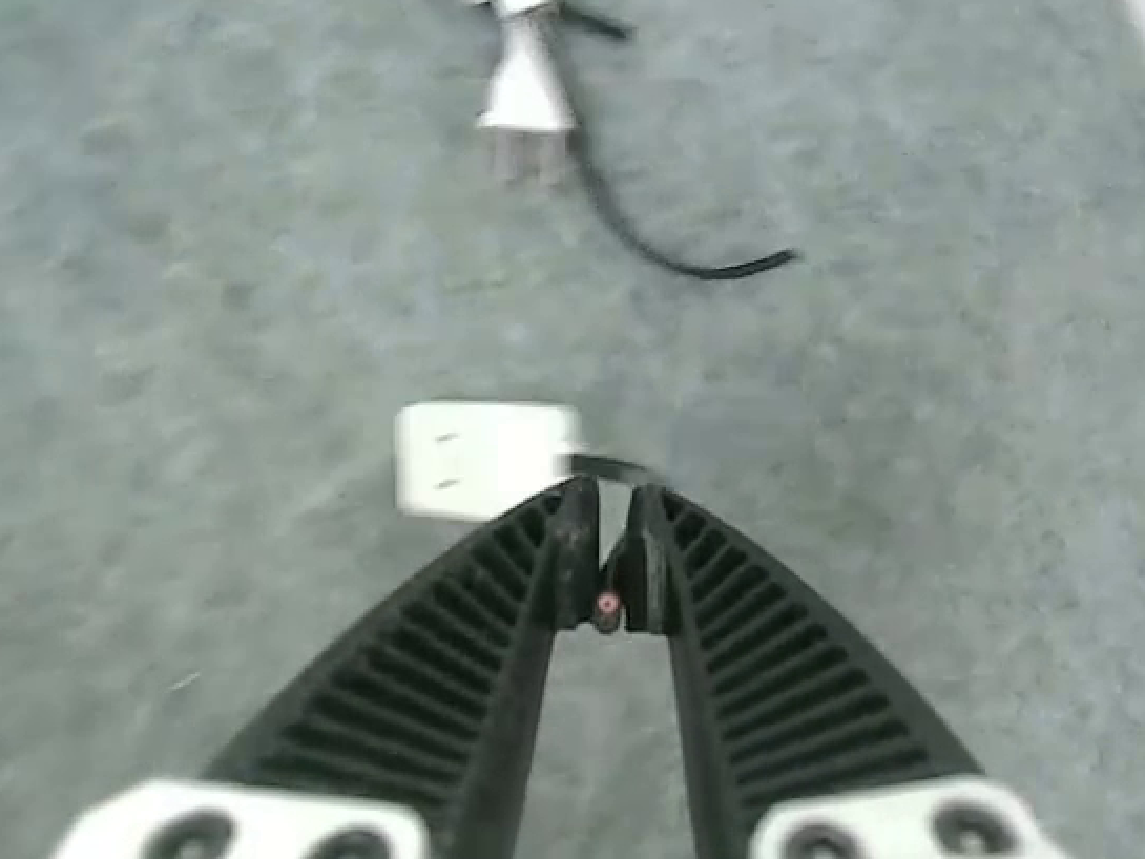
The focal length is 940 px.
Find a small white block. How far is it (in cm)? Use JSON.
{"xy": [471, 461], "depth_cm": 26.7}
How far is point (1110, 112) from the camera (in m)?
0.365
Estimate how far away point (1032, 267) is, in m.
0.354
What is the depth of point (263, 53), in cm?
24.5
